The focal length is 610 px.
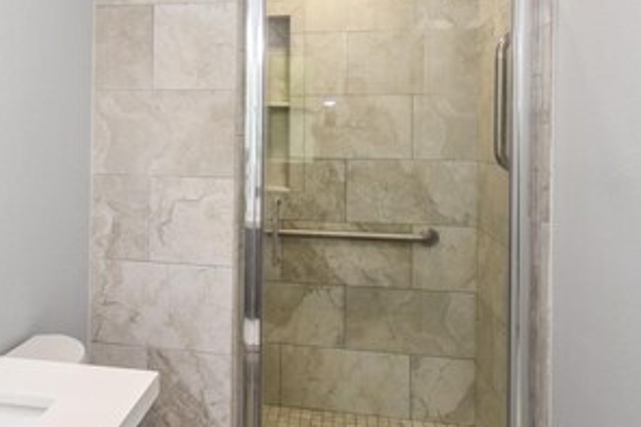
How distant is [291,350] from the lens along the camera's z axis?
98.5 inches

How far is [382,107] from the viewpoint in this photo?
2.29 m

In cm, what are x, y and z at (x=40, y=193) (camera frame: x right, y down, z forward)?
(-83, -5, 167)

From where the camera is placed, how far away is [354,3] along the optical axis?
2208 mm

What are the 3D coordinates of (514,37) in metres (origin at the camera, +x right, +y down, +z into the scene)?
(0.61, -0.58, 2.08)

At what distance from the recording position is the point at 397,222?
2.42 meters

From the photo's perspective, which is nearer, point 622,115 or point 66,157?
point 622,115

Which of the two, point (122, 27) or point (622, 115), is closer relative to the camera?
point (622, 115)

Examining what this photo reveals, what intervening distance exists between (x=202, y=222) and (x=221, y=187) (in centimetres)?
14

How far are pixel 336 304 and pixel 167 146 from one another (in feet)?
3.15

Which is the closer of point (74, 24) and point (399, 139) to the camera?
point (74, 24)

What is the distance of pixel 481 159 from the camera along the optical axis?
232 centimetres

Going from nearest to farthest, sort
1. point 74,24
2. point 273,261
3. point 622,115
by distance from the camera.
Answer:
1. point 622,115
2. point 74,24
3. point 273,261

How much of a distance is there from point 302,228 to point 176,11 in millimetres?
939

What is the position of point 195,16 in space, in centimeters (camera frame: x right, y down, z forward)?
(-43, -67, 196)

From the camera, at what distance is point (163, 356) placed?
2.13m

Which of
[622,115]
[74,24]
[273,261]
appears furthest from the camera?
[273,261]

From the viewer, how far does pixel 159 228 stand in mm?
2065

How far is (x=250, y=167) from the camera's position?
7.06 feet

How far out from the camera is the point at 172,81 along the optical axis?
1996 mm

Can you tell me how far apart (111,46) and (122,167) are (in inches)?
17.1

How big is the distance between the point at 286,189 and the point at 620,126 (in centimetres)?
111

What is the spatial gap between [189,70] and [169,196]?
0.44 m
